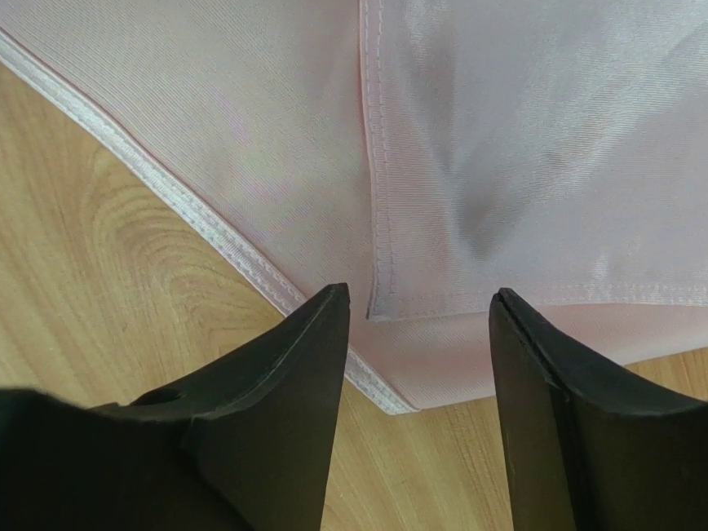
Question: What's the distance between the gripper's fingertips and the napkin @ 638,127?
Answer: The gap from the gripper tips to the napkin @ 638,127 is around 3.7 in.

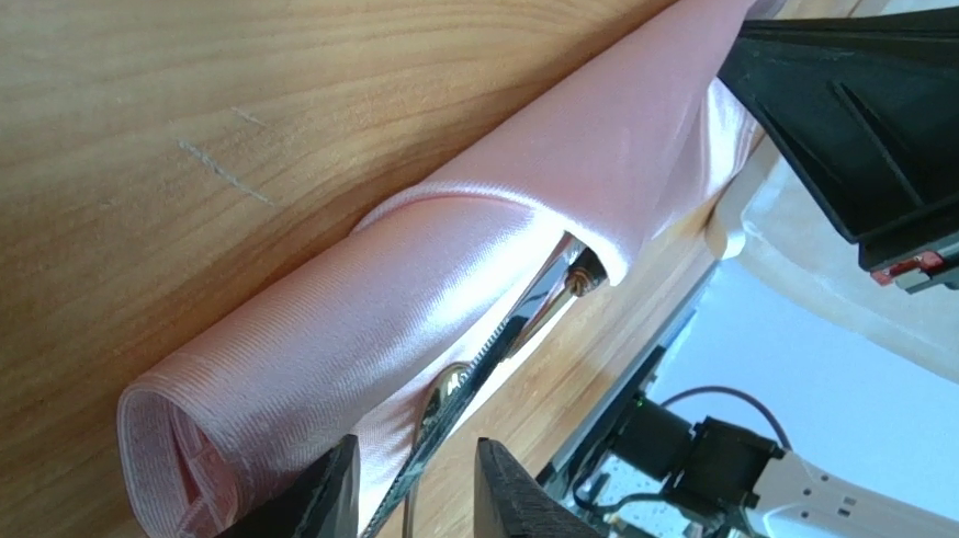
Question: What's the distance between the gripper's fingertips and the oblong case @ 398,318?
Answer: The gap from the gripper tips to the oblong case @ 398,318 is around 1.8 in.

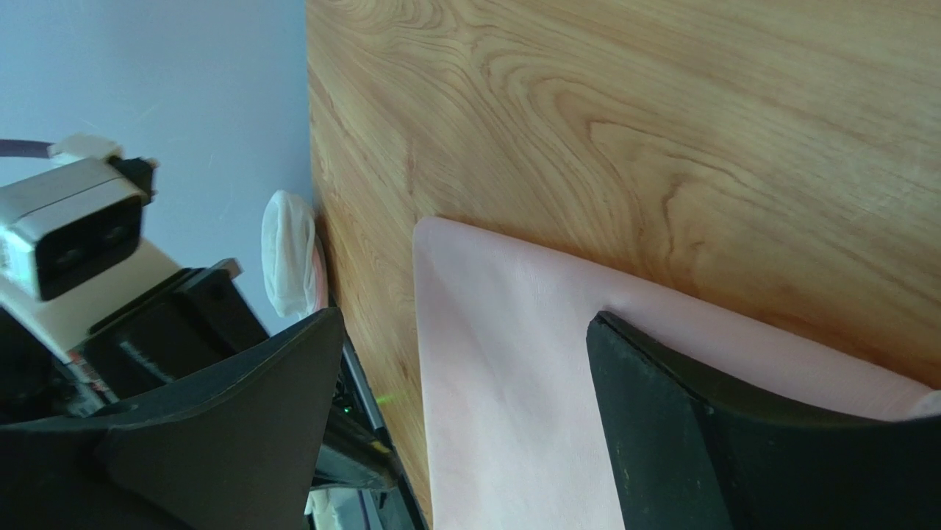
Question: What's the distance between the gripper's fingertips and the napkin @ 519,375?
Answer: The gap from the gripper tips to the napkin @ 519,375 is around 3.6 in.

